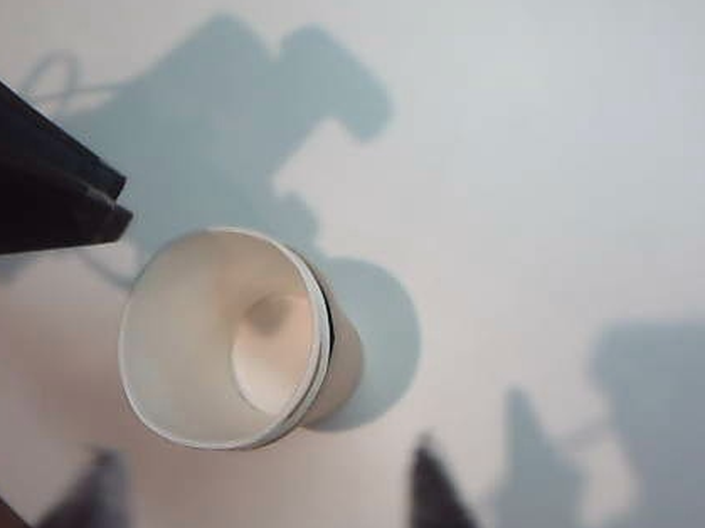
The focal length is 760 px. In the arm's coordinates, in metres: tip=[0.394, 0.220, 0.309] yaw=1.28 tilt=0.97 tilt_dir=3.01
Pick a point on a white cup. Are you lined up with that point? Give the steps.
White cup: pixel (241, 350)
Spot straight below the gripper: (463, 472)
Offset right in the picture ≈ -0.108 m
Offset up in the picture ≈ 0.053 m
Picture right, in the arm's axes = (cos(yaw), sin(yaw)) = (cos(1.28), sin(1.28)) = (0.287, 0.958)
Picture up, in the arm's axes = (-sin(yaw), cos(yaw)) = (-0.958, 0.287)
Move = offset right × picture right + offset up × picture up = -0.108 × (0.287, 0.958) + 0.053 × (-0.958, 0.287) = (-0.082, -0.088) m
Target = tip + move = (0.394, 0.220) + (-0.082, -0.088) = (0.312, 0.132) m
Length of the move = √((-0.082)² + (-0.088)²) = 0.120 m
Lined up (within 0.02 m)? 0.120 ≥ 0.02, so no
